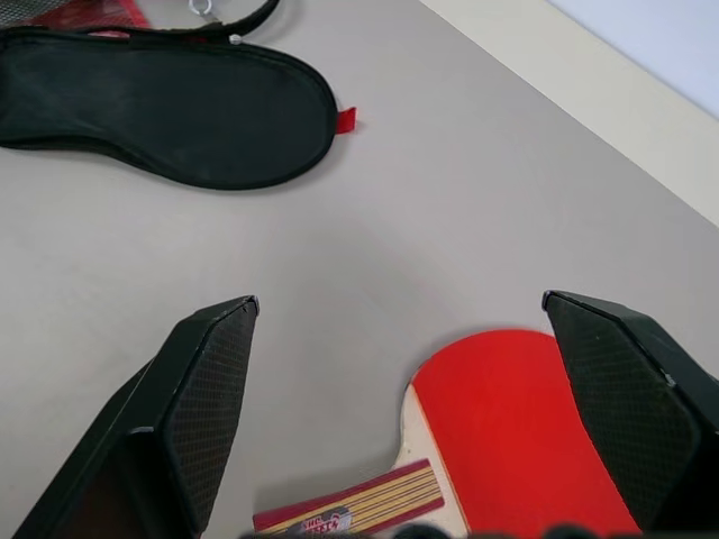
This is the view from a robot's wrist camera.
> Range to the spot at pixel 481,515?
I'd say 8.3 inches.
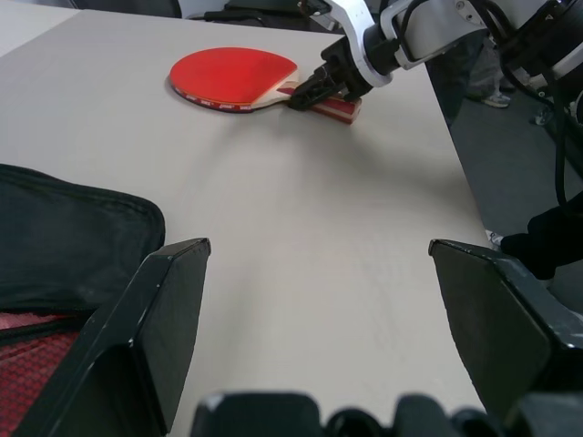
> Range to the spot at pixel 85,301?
I'd say 8.2 inches.
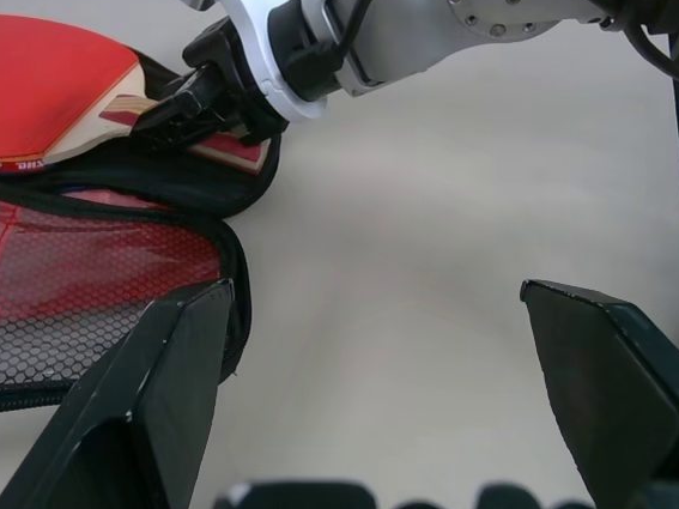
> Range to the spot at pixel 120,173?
I'd say 10.4 inches.
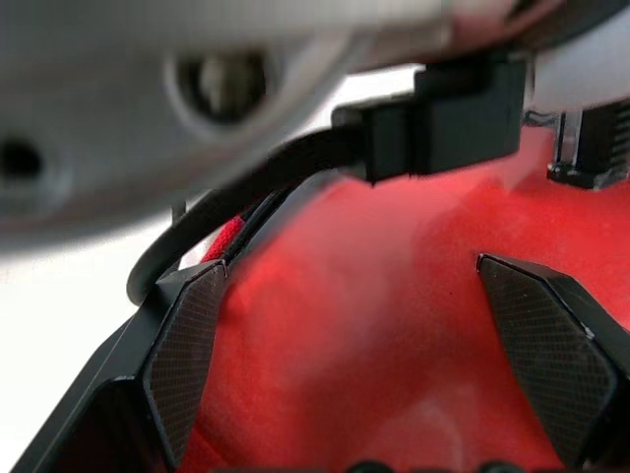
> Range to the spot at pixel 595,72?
I'd say 2.6 inches.
